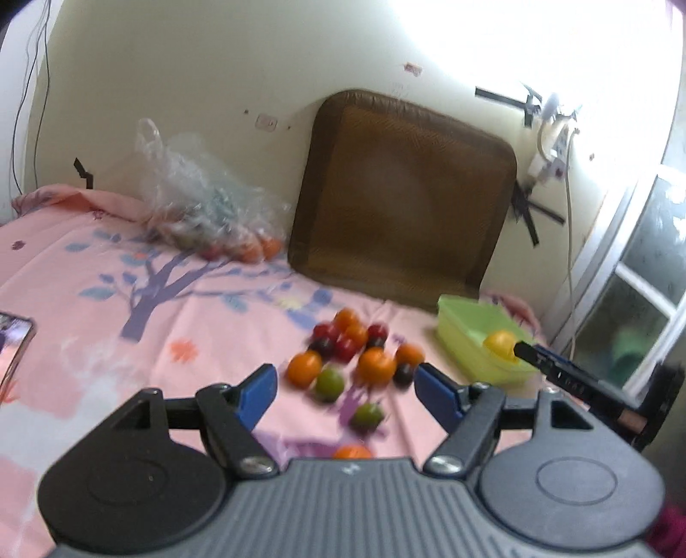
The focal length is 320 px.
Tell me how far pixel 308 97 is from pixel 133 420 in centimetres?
52.0

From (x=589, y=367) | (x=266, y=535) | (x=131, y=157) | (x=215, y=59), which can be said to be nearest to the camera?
(x=266, y=535)

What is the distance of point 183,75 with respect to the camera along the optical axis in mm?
390

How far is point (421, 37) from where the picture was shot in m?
0.405

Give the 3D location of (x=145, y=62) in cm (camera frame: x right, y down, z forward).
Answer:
(-36.1, -41.0, 35.9)

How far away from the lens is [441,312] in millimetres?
472

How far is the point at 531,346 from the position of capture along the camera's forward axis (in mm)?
297

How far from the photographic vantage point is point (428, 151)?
1.628 feet

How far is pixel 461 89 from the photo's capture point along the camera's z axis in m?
0.457

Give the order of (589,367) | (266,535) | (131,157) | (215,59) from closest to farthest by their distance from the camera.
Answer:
(266,535), (215,59), (131,157), (589,367)

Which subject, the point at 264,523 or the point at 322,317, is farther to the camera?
the point at 322,317

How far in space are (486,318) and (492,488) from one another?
1.799 feet

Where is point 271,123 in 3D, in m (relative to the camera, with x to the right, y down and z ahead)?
(-0.131, -0.284, 0.462)

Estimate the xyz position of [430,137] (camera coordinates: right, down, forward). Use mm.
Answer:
(136, -267, 485)

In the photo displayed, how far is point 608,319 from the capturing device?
0.582 metres

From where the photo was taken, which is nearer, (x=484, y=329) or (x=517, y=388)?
(x=517, y=388)

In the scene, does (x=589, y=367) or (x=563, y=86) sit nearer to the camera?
(x=563, y=86)

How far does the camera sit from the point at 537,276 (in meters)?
0.675

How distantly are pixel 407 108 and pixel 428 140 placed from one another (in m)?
0.065

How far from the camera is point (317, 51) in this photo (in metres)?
0.407

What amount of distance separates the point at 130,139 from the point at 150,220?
20.8 centimetres

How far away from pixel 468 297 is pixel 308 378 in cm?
44.3

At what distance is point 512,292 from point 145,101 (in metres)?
0.869
